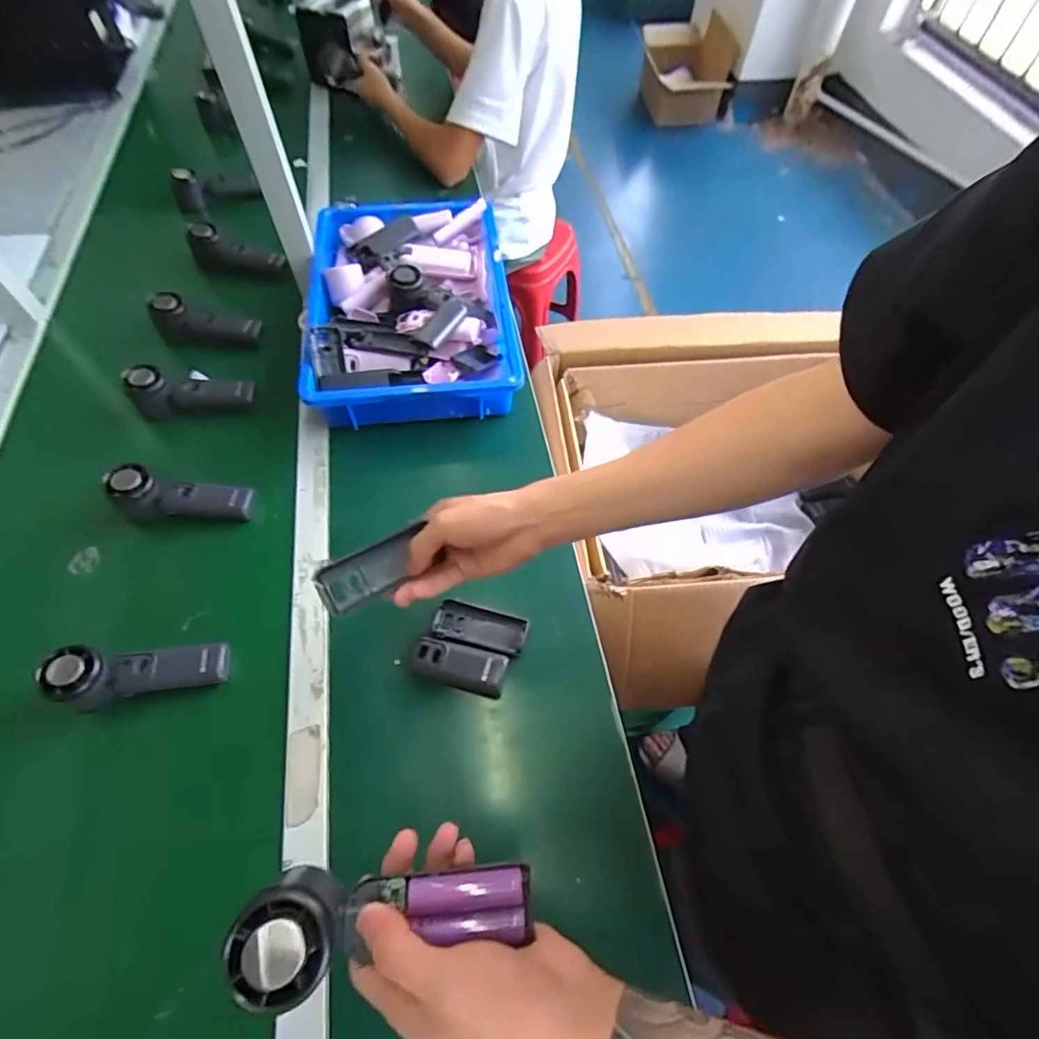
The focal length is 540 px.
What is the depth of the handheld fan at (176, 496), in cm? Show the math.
Edge pixels: (103, 484), (251, 517)
True size ≈ 18.7 cm
Size in pixels = √((251 − 103)² + (517 − 484)²) = 152 px
Distance = focal length × true size ÷ size in pixels = 540 × 18.7 ÷ 152 = 66.4 cm
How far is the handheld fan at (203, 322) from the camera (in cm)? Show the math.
Edge pixels: (146, 307), (258, 343)
True size ≈ 18.4 cm
Size in pixels = √((258 − 146)² + (343 − 307)²) = 118 px
Distance = focal length × true size ÷ size in pixels = 540 × 18.4 ÷ 118 = 84.2 cm
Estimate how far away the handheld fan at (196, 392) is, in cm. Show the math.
Edge pixels: (121, 382), (254, 405)
True size ≈ 19.1 cm
Size in pixels = √((254 − 121)² + (405 − 382)²) = 135 px
Distance = focal length × true size ÷ size in pixels = 540 × 19.1 ÷ 135 = 76.4 cm
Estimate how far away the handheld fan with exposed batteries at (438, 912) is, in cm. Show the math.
Edge pixels: (221, 956), (530, 871)
True size ≈ 18.3 cm
Size in pixels = √((530 − 221)² + (956 − 871)²) = 320 px
Distance = focal length × true size ÷ size in pixels = 540 × 18.3 ÷ 320 = 30.9 cm
